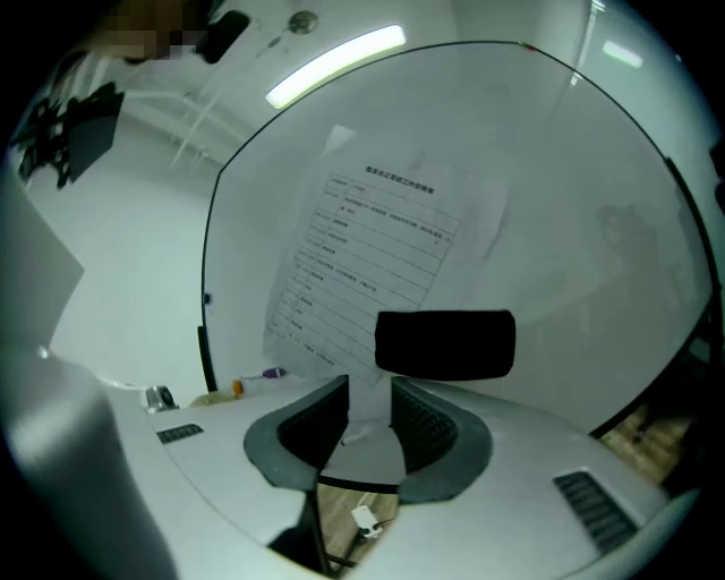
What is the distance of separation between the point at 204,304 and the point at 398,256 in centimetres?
48.7

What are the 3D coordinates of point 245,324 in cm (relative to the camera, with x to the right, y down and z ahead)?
(-20.7, 6.1, 26.2)

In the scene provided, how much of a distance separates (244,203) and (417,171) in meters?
0.372

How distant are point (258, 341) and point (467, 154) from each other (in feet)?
1.257

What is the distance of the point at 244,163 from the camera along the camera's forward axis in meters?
0.374

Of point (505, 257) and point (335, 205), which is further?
point (335, 205)

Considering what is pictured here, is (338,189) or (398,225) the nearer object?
(398,225)

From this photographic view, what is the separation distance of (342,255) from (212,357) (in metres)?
0.411

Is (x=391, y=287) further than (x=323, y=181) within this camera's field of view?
No

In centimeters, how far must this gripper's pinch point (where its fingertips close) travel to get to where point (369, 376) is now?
7.6

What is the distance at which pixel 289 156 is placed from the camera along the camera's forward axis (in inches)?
10.82

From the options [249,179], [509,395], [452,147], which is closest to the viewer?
[509,395]

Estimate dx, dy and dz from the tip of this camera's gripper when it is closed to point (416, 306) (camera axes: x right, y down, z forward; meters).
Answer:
(0.057, -0.037, 0.053)

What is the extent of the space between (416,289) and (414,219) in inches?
2.85

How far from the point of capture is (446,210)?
6.06 inches

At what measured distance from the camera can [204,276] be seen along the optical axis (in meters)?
0.367

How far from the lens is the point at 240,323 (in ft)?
0.881

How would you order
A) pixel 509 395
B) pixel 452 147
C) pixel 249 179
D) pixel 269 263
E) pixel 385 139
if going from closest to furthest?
pixel 509 395 < pixel 452 147 < pixel 385 139 < pixel 269 263 < pixel 249 179

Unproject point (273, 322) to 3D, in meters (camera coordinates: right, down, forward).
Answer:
(-0.131, 0.048, 0.231)

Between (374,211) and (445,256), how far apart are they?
9.1 cm

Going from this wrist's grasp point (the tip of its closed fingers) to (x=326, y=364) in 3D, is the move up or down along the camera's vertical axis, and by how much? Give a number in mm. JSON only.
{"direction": "down", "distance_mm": 35}

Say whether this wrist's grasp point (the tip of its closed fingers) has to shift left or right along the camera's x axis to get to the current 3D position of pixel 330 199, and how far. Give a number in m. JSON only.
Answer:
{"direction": "left", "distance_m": 0.037}

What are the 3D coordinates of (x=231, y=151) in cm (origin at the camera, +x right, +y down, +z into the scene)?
(-107.6, -112.8, 95.9)

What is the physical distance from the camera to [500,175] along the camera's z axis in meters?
0.135

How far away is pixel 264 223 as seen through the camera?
0.884 ft

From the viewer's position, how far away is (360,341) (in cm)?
17.7

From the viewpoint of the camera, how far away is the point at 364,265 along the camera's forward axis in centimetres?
18.2
